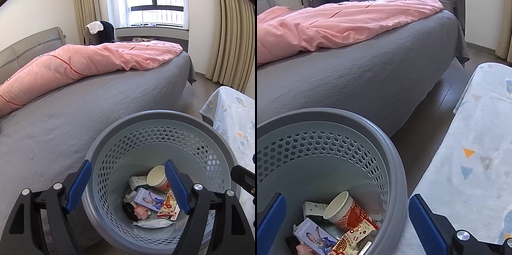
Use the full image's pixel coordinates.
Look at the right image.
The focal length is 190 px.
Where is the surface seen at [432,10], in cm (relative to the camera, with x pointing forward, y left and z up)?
(74.5, -24.6, 53.7)

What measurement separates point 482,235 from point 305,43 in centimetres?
47.9

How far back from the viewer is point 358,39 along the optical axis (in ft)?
1.47

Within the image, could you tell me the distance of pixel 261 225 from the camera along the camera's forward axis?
0.07 m

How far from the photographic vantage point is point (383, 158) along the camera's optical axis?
0.680ft

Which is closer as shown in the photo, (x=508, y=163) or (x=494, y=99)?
(x=508, y=163)

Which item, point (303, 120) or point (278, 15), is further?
point (278, 15)

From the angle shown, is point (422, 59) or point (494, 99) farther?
point (422, 59)

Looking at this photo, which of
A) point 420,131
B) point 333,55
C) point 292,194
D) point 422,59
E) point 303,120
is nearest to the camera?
point 303,120

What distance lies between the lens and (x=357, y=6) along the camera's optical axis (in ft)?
1.90

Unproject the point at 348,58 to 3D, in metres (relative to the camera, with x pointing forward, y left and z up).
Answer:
(0.403, 0.076, 0.154)

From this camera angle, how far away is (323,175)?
345 millimetres

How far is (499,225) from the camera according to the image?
5.83 inches

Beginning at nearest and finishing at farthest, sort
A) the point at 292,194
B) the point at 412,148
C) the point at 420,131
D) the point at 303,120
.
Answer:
the point at 303,120 → the point at 292,194 → the point at 412,148 → the point at 420,131

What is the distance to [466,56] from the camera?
962 mm

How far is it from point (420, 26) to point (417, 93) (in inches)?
9.88

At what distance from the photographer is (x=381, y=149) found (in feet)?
0.68

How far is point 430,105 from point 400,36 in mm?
592

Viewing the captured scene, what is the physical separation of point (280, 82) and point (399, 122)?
1.227 ft

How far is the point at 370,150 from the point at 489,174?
0.15 metres

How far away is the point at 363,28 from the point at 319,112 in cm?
30.9

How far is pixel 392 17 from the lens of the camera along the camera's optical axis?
1.860 feet

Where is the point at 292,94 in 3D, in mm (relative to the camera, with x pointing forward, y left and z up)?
(314, 163, 63)
